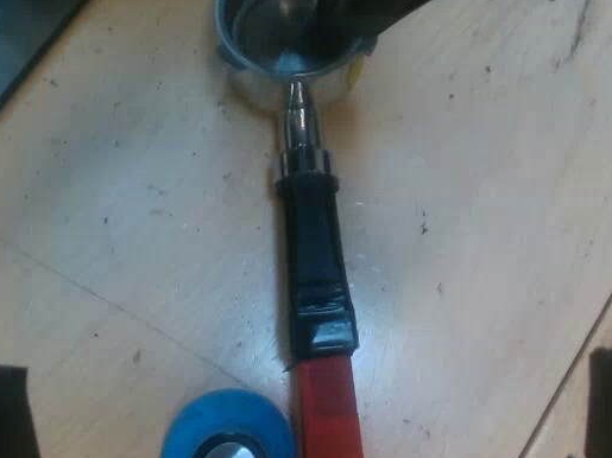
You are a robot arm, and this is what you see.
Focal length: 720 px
Is point (610, 376) farther from the camera than the blue tamper @ (228, 457), or is it the other way around?
[a] the blue tamper @ (228, 457) [b] point (610, 376)
[a]
From this vantage point, how far off is point (84, 451)?
[a] 27.1cm [b] 16.5cm [c] 6.1cm [d] 10.1cm
[a]
How far does the camera sit from point (237, 281)?
[a] 14.5cm [b] 29.2cm [c] 59.0cm [d] 7.2cm
[b]
Estimate how far from the lens point (77, 134) is.
[a] 29.9cm [b] 15.2cm
[a]
Say the depth of point (490, 457).
[a] 50.3cm [b] 16.5cm [c] 28.8cm [d] 9.5cm
[c]
